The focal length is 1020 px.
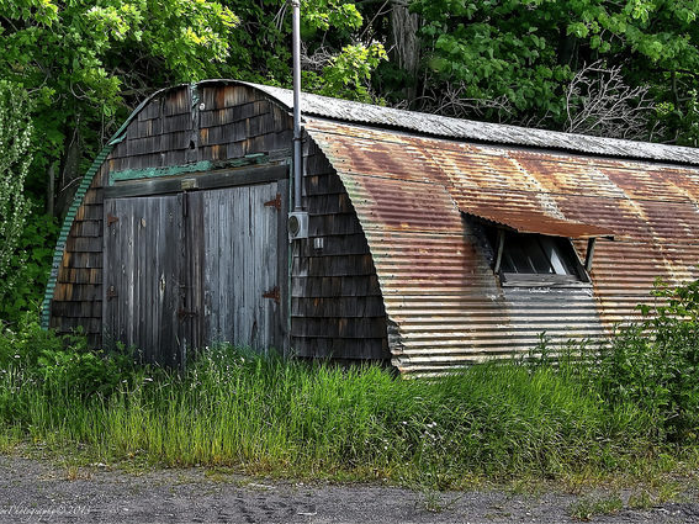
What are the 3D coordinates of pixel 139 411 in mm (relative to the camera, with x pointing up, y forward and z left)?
(-1291, 8768, 1813)

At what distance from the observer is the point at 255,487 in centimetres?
724

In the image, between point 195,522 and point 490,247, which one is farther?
point 490,247

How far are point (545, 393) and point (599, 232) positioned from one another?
2.78 meters

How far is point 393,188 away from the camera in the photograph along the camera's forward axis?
10227 mm

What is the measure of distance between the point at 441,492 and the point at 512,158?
5.99 m

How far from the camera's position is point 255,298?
10907 millimetres

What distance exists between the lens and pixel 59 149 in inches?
664

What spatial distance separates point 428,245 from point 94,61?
7377 mm

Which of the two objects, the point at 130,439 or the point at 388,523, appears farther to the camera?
the point at 130,439

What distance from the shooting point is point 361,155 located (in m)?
10.3

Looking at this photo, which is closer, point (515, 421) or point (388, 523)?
point (388, 523)

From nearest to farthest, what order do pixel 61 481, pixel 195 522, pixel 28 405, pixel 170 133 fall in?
pixel 195 522 < pixel 61 481 < pixel 28 405 < pixel 170 133

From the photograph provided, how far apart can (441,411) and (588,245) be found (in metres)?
3.96

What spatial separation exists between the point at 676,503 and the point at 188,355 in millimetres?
6159

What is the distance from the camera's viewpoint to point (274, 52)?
20556 millimetres

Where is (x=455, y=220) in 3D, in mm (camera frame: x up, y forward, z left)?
(432, 10496, -1092)

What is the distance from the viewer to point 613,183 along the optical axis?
515 inches

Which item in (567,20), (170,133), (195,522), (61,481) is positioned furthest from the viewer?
(567,20)

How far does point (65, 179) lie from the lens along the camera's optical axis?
17516 millimetres

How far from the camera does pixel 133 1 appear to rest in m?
15.1

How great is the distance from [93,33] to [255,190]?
5164 mm

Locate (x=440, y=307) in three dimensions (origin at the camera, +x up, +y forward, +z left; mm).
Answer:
(-436, 9734, -872)
